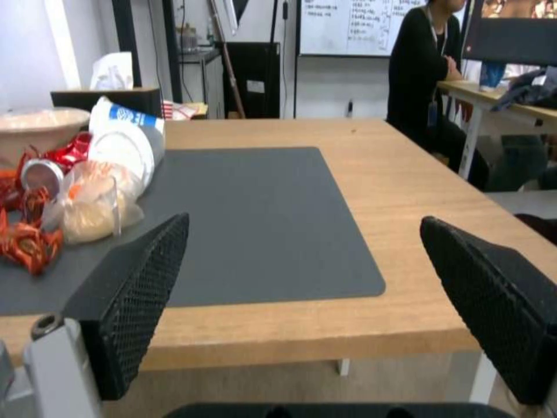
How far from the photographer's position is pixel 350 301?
26.2cm

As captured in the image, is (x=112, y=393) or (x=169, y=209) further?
(x=169, y=209)

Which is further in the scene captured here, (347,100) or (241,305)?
(347,100)

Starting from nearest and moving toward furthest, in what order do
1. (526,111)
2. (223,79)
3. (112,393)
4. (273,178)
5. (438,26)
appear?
(112,393) → (273,178) → (526,111) → (438,26) → (223,79)

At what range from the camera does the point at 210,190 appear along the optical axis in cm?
44.8

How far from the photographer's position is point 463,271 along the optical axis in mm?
94

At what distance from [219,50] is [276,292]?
2554mm

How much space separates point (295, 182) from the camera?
0.469 m

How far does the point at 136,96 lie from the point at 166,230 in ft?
2.288

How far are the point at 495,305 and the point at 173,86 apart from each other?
150.1cm

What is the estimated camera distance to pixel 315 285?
0.276 m

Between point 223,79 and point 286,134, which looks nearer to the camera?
point 286,134

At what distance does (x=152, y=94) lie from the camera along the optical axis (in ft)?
2.323

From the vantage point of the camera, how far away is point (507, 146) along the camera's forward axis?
144.6 cm

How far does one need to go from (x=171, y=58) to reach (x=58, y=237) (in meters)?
1.202

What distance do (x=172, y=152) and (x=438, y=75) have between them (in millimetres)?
1430

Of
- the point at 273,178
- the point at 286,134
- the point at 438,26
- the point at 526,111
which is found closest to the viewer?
the point at 273,178

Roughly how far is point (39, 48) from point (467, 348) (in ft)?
3.145

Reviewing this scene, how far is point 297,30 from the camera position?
94.47 inches

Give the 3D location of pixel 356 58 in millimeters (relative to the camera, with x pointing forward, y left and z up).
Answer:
(2801, -762, 1118)

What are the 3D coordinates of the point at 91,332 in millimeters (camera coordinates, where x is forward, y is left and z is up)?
(64, 43, -21)

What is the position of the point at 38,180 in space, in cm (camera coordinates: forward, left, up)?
(39.2, 33.9, 2.9)

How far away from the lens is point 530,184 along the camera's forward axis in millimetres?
1474
